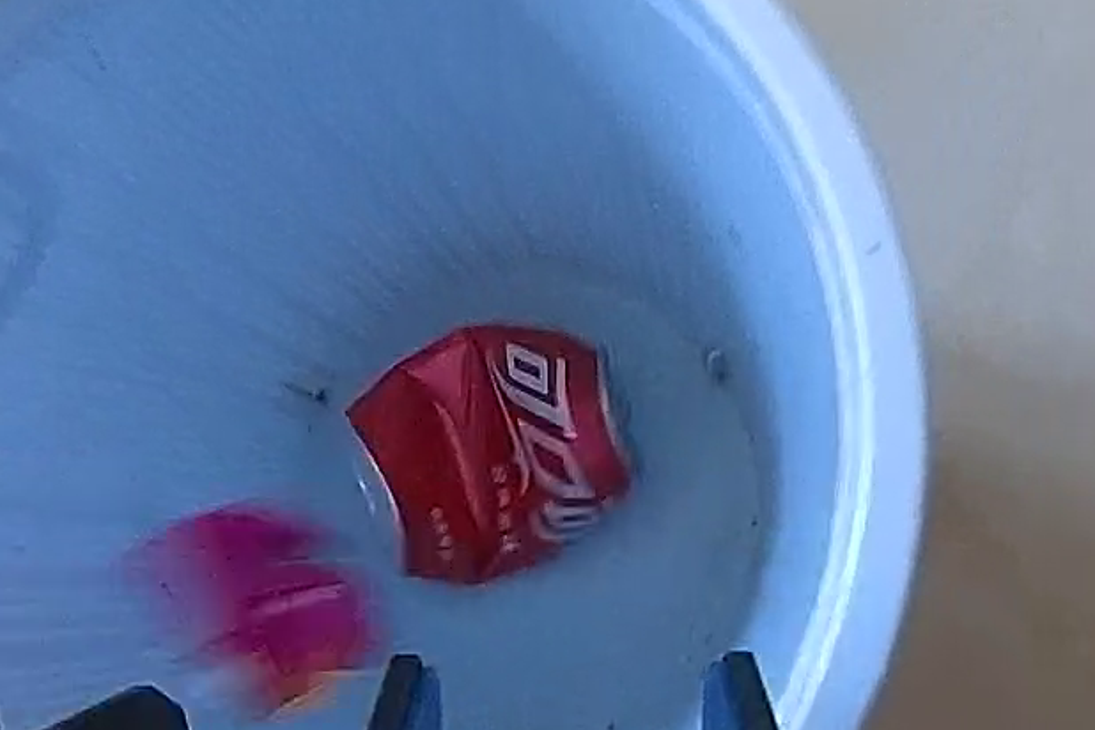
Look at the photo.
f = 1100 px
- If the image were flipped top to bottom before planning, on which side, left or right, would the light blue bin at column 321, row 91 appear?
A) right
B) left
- B
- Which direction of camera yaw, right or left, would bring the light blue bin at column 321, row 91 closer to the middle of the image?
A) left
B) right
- A
